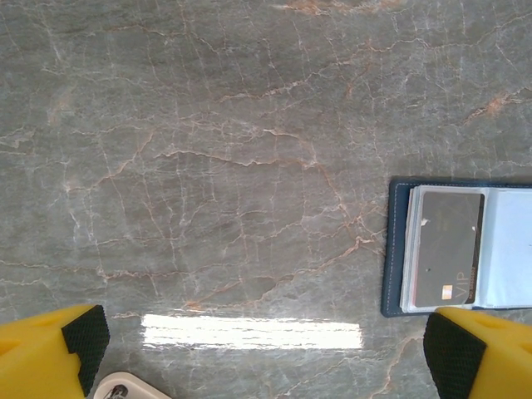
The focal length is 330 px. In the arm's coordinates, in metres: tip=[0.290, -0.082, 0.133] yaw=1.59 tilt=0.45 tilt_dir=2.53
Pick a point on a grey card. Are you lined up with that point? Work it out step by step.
Grey card: pixel (449, 245)
Going straight down, the gripper lands at: (216, 237)
Offset right in the image ≈ 0.169 m
Offset up in the image ≈ -0.016 m
Image right, in the arm's axes = (cos(yaw), sin(yaw)) = (cos(1.59), sin(1.59)) = (-0.019, 1.000)
Image up, in the arm's axes = (-sin(yaw), cos(yaw)) = (-1.000, -0.019)
Move = offset right · image right + offset up · image up = 0.169 · (-0.019, 1.000) + (-0.016) · (-1.000, -0.019) = (0.013, 0.169) m
Target = tip + move = (0.290, -0.082) + (0.013, 0.169) = (0.303, 0.087) m
Distance to move = √(0.013² + 0.169²) = 0.169 m
Lined up (within 0.02 m)? 0.169 ≥ 0.02, so no
